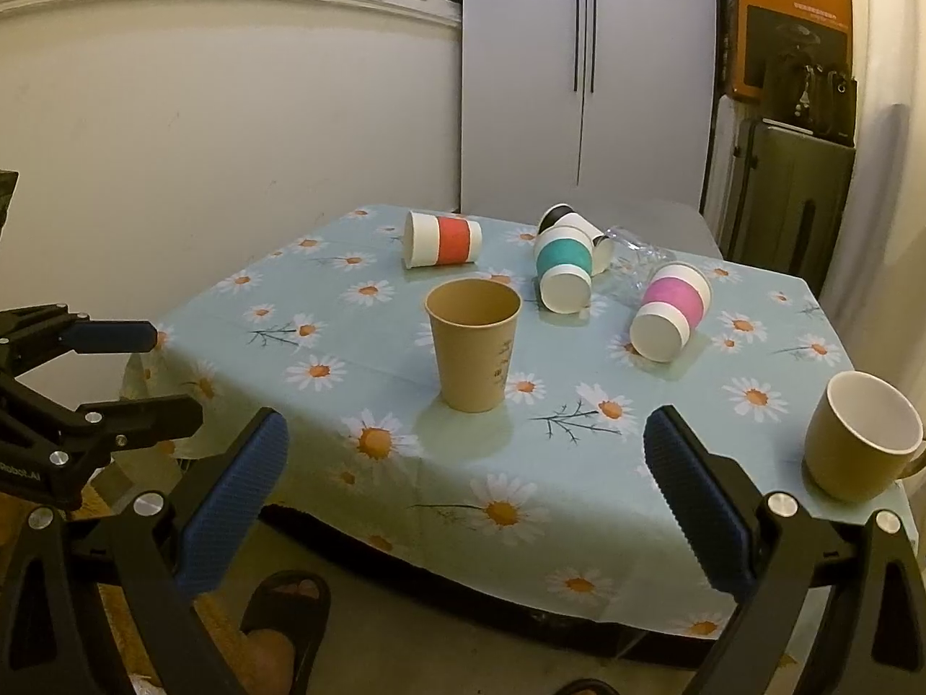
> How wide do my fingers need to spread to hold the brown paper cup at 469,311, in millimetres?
Somewhere near 56 mm.
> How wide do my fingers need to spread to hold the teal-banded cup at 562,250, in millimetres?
Somewhere near 60 mm.
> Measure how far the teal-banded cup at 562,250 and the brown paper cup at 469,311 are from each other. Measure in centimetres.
17.6 cm
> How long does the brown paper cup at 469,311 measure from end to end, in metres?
Probably 0.102 m.
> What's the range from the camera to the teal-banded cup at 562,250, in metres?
About 0.475 m.
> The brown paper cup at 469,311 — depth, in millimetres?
Roughly 347 mm from the viewpoint.
